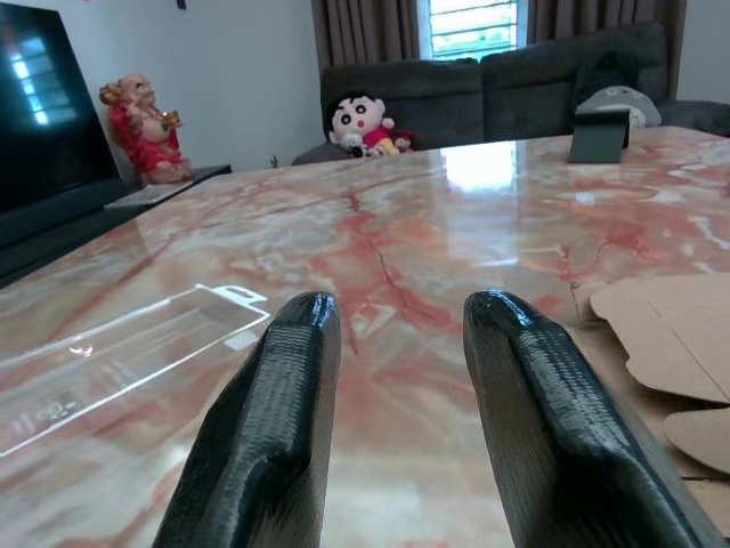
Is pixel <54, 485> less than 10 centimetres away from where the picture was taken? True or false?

false

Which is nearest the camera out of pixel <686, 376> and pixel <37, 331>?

pixel <686, 376>

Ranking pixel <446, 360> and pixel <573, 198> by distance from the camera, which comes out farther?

pixel <573, 198>

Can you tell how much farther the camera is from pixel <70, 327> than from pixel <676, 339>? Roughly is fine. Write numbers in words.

fourteen centimetres

